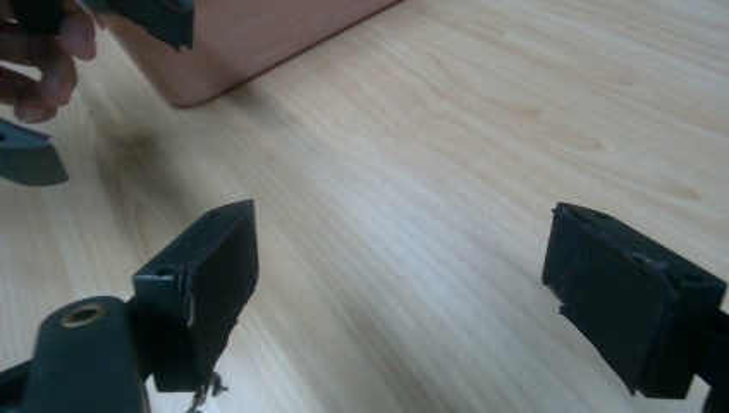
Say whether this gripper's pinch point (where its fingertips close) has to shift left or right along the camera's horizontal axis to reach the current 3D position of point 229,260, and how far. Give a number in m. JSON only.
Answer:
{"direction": "left", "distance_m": 0.038}

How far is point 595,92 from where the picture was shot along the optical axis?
23.9 centimetres

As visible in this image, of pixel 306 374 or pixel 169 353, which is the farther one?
pixel 306 374

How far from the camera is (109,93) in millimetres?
292

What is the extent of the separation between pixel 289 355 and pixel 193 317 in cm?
10.6

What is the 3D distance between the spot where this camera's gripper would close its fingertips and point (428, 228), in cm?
8.4

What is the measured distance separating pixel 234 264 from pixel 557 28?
30.9cm

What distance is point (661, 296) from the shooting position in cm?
6.3

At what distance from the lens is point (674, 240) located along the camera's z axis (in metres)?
0.17

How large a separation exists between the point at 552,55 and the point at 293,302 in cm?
24.5

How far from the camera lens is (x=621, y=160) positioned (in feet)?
0.67

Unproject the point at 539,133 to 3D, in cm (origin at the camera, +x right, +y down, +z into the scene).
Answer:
(10.5, -4.4, 22.2)

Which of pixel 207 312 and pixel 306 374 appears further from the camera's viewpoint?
pixel 306 374

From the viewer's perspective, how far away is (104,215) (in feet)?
0.72

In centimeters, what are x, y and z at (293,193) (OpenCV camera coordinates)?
(-4.0, -0.8, 21.5)

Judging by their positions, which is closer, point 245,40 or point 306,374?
point 306,374

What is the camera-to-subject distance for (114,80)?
0.30 m

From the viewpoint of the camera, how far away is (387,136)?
0.23 meters

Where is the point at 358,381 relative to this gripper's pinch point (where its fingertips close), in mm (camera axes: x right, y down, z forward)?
(-11, 63, 40)

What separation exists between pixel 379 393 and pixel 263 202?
0.12 metres

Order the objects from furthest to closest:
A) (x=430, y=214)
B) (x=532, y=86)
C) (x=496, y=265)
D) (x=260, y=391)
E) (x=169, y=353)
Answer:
(x=532, y=86) > (x=430, y=214) > (x=496, y=265) > (x=260, y=391) > (x=169, y=353)

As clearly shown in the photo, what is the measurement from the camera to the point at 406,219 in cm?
19.6

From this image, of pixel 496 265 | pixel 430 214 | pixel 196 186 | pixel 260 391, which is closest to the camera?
pixel 260 391

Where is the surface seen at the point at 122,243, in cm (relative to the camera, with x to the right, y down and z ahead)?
(-13.3, 2.0, 20.6)

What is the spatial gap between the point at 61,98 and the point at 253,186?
9.7cm

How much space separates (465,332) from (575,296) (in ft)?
0.28

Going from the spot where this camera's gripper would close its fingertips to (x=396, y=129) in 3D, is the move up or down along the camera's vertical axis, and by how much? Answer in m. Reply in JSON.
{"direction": "up", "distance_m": 0.058}
